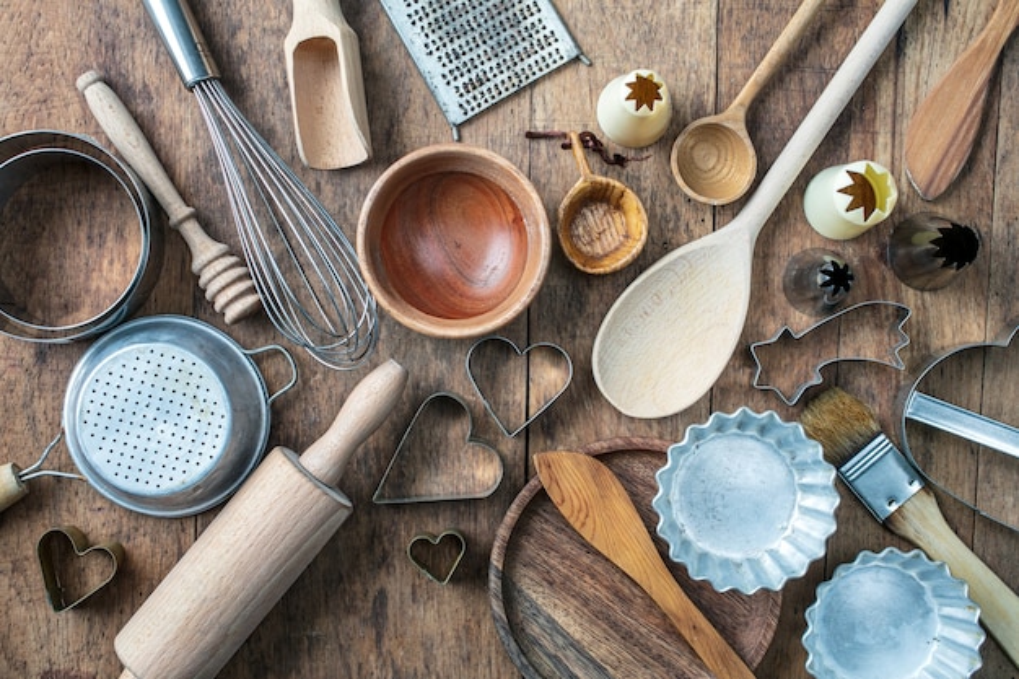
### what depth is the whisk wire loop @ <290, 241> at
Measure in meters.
0.700 meters

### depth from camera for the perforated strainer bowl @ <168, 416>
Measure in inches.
26.8 inches

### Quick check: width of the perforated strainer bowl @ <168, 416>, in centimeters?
10.7 centimeters

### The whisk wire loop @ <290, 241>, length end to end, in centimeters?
17.6 centimeters

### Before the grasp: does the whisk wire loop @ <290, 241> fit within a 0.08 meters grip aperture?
yes

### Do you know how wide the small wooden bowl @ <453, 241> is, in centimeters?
10.3 centimeters

